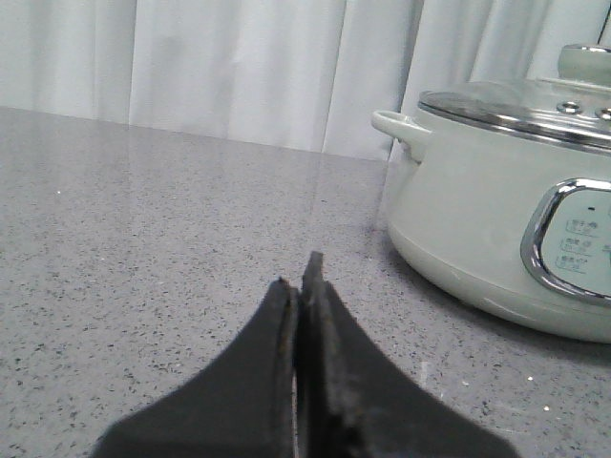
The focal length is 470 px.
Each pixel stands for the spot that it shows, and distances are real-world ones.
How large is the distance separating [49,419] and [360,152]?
0.652 metres

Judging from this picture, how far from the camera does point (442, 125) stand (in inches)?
13.06

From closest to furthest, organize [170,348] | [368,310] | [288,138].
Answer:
[170,348], [368,310], [288,138]

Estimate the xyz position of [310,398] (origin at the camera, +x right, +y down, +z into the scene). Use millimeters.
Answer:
(1, 36, 88)

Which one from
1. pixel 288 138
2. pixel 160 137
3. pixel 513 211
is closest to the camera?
pixel 513 211

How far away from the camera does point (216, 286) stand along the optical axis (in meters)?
0.324

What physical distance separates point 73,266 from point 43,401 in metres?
0.130

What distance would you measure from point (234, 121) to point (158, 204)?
0.346m

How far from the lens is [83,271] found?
1.044 ft

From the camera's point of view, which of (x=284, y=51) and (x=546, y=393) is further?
(x=284, y=51)

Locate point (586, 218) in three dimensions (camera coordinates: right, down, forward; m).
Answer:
(0.161, 0.006, 0.271)

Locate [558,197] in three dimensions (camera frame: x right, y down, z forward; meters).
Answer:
(0.148, -0.006, 0.276)

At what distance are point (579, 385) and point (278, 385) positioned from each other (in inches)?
10.64

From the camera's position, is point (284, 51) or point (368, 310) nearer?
point (368, 310)

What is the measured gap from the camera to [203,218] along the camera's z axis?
439 millimetres

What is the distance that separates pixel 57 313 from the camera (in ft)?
0.890

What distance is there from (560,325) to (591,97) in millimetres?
154

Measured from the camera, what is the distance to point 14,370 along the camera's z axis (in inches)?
8.82

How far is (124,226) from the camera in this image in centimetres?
39.6

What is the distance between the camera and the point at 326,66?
28.97 inches

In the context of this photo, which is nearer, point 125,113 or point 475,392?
point 475,392

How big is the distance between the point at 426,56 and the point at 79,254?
58.7 cm

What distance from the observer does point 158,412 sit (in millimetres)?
61
